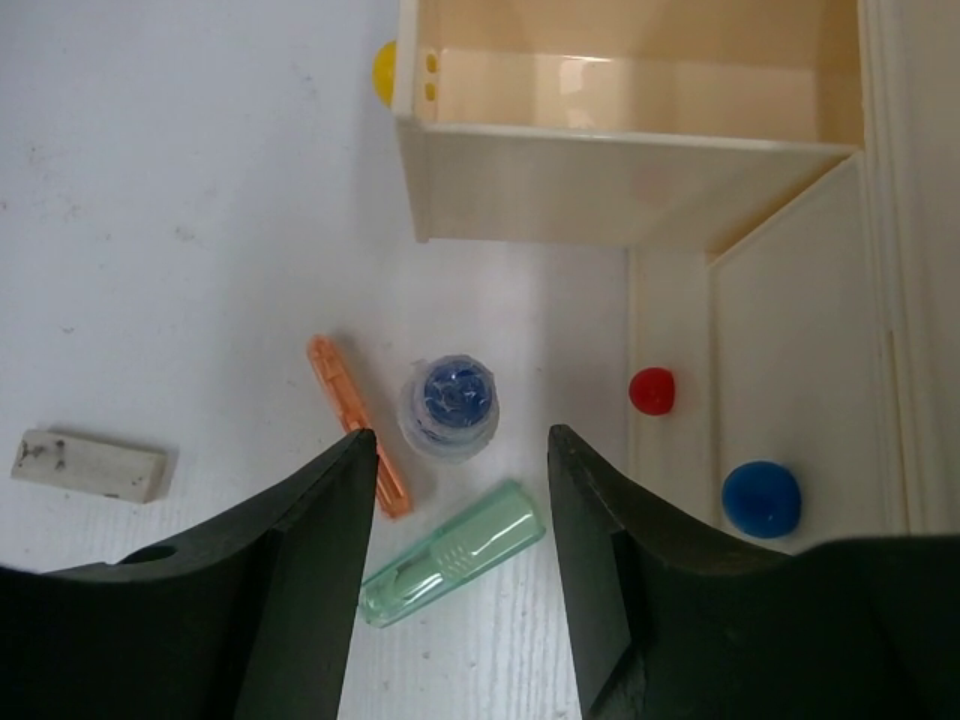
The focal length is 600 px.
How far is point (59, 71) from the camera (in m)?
0.277
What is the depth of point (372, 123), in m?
0.284
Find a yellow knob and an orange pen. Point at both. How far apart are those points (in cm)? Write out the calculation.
Yellow knob: at (381, 71), depth: about 16.1 cm
Orange pen: at (327, 363), depth: about 25.1 cm
Offset across the image: about 8.9 cm
Depth offset = 25.1 - 16.1 = 9.0 cm
Total distance = sqrt(offset across the image^2 + depth offset^2) = sqrt(8.9^2 + 9.0^2) = 12.7 cm
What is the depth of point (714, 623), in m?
0.047
